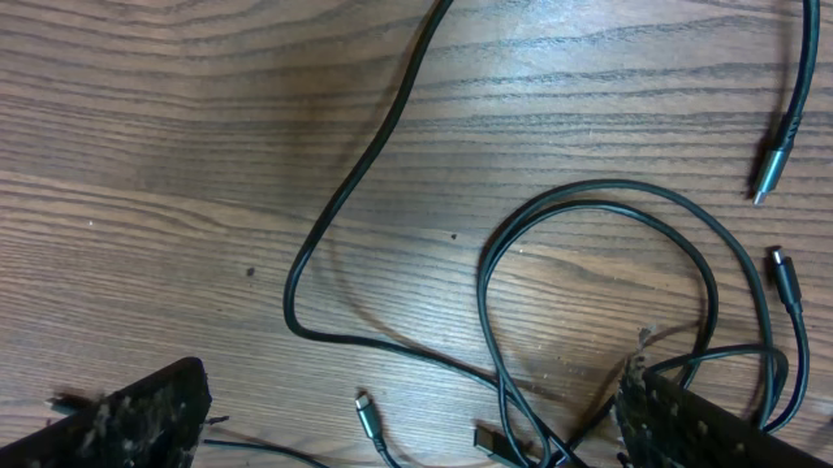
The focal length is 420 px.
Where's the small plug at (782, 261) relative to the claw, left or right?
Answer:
Right
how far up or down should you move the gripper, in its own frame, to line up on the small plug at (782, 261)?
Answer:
Down by 3.5 centimetres
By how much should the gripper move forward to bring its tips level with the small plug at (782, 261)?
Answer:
About 11.8 centimetres
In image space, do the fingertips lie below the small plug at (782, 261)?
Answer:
Yes
